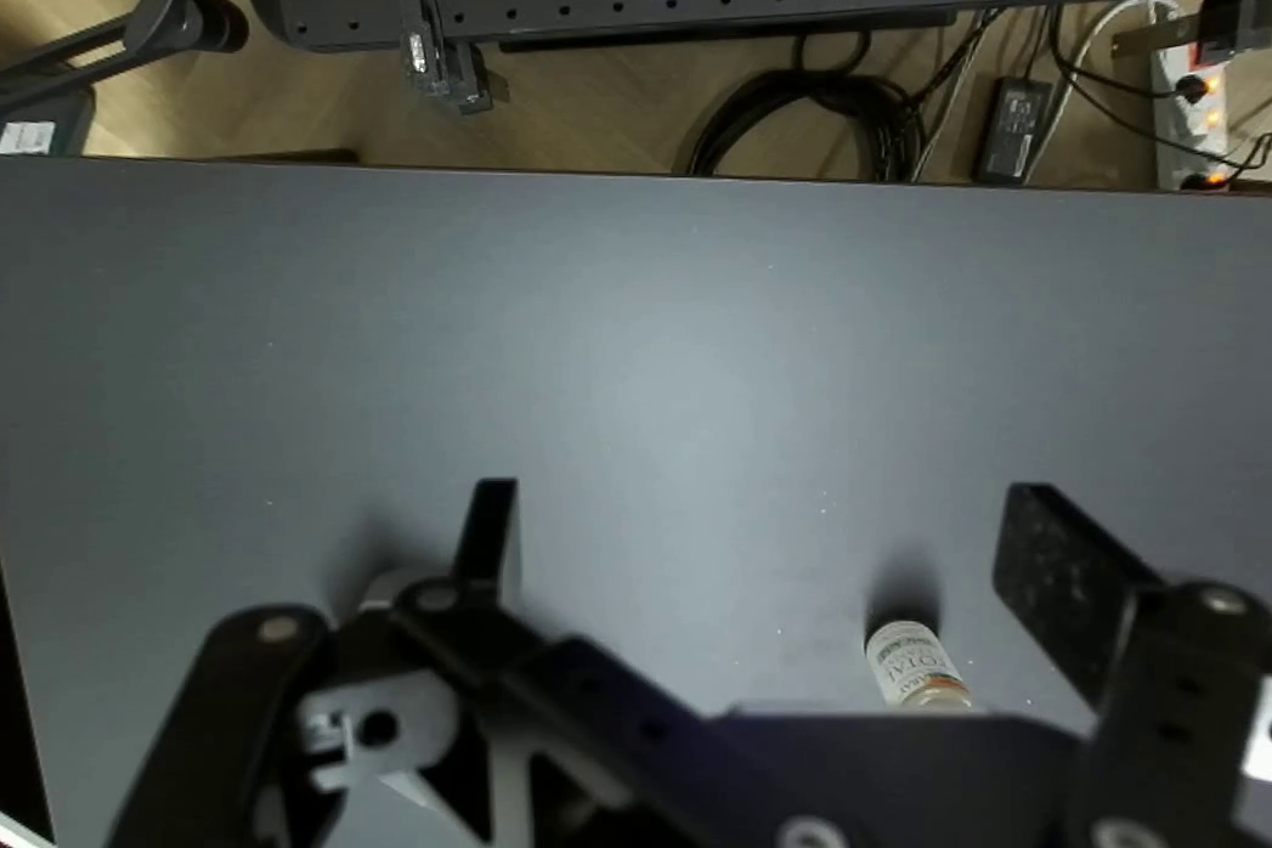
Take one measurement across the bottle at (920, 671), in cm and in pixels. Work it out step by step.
True span ≈ 4.9 cm
Opposite edges: (881, 691), (949, 657)
Apparent span = √((949 - 881)² + (691 - 657)²) = 76 px
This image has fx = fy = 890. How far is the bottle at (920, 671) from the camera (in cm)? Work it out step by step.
Distance from the camera = focal length · true span / apparent span = 890 · 4.9 / 76 = 57.4 cm
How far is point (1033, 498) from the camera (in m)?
0.15
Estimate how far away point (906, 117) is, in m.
1.16
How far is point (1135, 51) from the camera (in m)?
1.01
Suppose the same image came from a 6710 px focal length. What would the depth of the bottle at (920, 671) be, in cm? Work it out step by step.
Distance from the camera = focal length · true span / apparent span = 6710 · 4.9 / 76 = 432.6 cm
